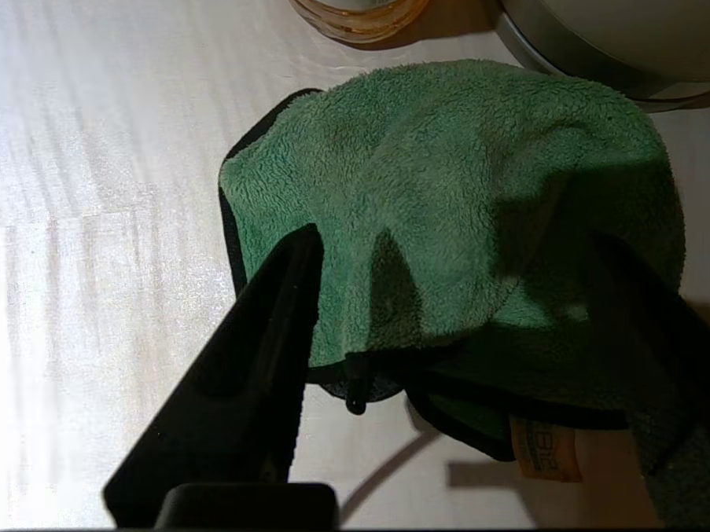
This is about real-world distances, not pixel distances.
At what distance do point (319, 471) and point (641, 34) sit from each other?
213 mm

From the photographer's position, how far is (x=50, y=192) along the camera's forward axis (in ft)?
0.781

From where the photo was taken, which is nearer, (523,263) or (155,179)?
(523,263)

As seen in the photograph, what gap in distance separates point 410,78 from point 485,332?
9.5 cm

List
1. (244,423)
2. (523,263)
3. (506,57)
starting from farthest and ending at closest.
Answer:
1. (506,57)
2. (523,263)
3. (244,423)

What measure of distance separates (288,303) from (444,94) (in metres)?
0.107

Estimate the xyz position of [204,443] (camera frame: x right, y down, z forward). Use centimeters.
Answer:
(-2.0, 2.4, 7.2)

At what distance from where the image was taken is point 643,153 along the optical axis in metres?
0.159

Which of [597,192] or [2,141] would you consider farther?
[2,141]

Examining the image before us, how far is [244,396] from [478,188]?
0.344ft

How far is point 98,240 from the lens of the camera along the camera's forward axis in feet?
0.778

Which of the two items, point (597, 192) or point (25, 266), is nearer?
point (597, 192)

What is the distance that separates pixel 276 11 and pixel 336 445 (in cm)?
19.4

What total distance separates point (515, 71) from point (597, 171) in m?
0.044

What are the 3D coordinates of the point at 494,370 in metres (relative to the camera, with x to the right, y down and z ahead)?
(0.050, 0.037, 0.175)

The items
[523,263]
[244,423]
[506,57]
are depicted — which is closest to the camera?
[244,423]

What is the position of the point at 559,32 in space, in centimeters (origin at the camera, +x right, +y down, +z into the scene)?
(7.2, -8.2, 17.0)

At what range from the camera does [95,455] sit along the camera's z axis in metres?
0.242

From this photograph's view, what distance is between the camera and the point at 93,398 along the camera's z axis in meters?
0.240

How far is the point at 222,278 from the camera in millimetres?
233

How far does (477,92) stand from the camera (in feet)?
0.539

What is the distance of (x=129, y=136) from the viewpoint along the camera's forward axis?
9.20 inches

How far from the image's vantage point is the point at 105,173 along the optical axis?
0.235m
